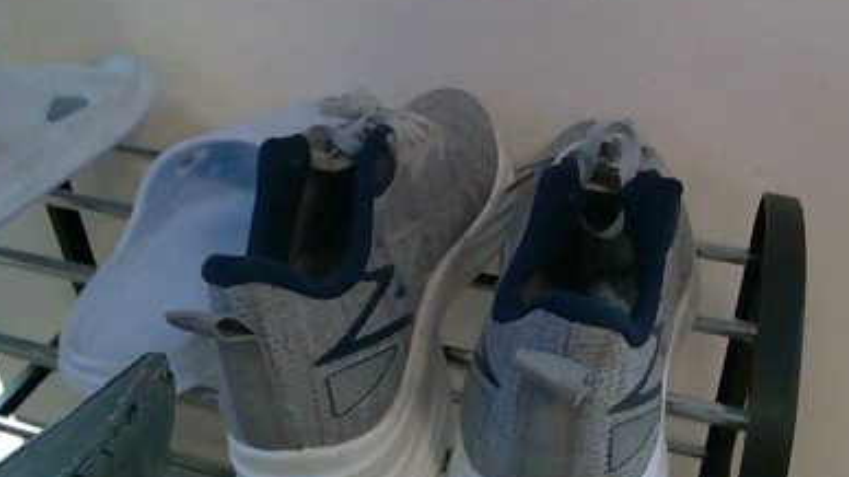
### Where do I need to move, side to side and up and down, to be pointing at the shoe at [559, 462] in cm?
Right 2.2 centimeters, down 14.5 centimeters.

### How far ahead along the tool axis is the shoe at [559, 462] from the TCP in cm?
12.0 centimeters.

